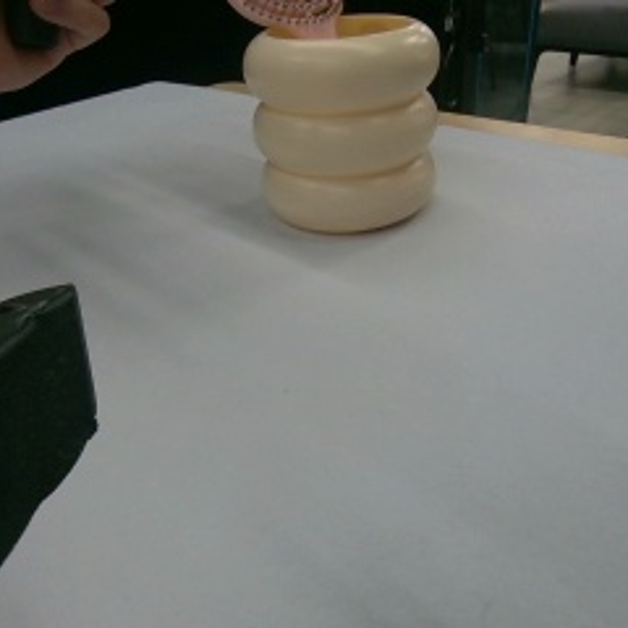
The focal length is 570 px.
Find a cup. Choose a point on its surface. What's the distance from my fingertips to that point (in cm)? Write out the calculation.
Where the fingertips would meet: pixel (376, 347), depth ~ 11.2 cm
Cup: pixel (344, 124), depth ~ 28.1 cm
Forward = object depth - fingertip depth = 28.1 - 11.2 = 16.9 cm
Right of the fingertips ~ -0.2 cm
Down from the fingertips ~ -10.0 cm
Distance = sqrt(forward**2 + right**2 + down**2) = sqrt(16.9**2 + (-0.2)**2 + (-10.0)**2) = 19.6 cm
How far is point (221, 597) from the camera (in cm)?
14.8
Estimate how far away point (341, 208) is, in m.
0.30
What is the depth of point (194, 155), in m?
0.45
